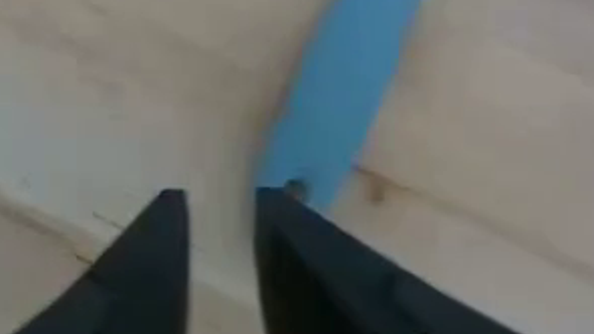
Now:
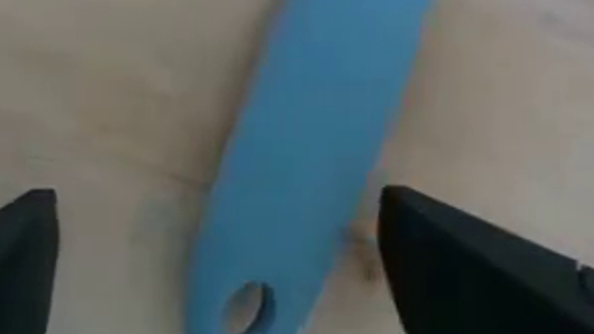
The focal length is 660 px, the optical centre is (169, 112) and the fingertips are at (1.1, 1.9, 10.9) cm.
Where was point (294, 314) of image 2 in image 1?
[320, 201]
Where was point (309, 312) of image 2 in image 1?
[329, 202]
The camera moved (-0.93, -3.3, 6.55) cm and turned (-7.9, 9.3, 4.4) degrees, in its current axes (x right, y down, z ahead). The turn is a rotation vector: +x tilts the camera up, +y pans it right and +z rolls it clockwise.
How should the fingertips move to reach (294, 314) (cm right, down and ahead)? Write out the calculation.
Match in image 1: (320, 201)
Lens distortion: small
Corrected for the turn = (320, 201) rotated by (7.9, -9.3, -4.4) degrees = (212, 101)
Parallax in y = 101 - 314 = -213 px
Pixels from centre = 101 - 112 = -11 px
Depth = (focal length * move down - pixels from centre * move ahead) / parallax = (660 * (-3.3) - (-11) * 6.55) / (-213) = (-2178 - (-72.05)) / (-213) = -2105.95 / (-213) = 9.9 cm
Right of the camera = (x - centre x) * depth / focal length = (294 - 169) * 9.9 / 660 = 1.9 cm
Down from the camera = (y - centre y) * depth / focal length = (314 - 112) * 9.9 / 660 = 3.0 cm
Offset = (right, down, depth) - fingertips = (1.9, 3.0, 9.9) - (1.1, 1.9, 10.9) = (0.8, 1.1, -1.0) cm
Between the fingers? yes
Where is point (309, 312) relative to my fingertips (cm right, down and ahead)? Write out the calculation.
Match in image 1: (329, 202)
Lens distortion: small
Corrected for the turn = (329, 202) rotated by (7.9, -9.3, -4.4) degrees = (221, 101)
Parallax in y = 101 - 312 = -211 px
Pixels from centre = 101 - 112 = -11 px
Depth = (focal length * move down - pixels from centre * move ahead) / parallax = (660 * (-3.3) - (-11) * 6.55) / (-211) = (-2178 - (-72.05)) / (-211) = -2105.95 / (-211) = 10.0 cm
Right of the camera = (x - centre x) * depth / focal length = (309 - 169) * 10.0 / 660 = 2.1 cm
Down from the camera = (y - centre y) * depth / focal length = (312 - 112) * 10.0 / 660 = 3.0 cm
Offset = (right, down, depth) - fingertips = (2.1, 3.0, 10.0) - (1.1, 1.9, 10.9) = (1.0, 1.1, -0.9) cm
Between the fingers? yes
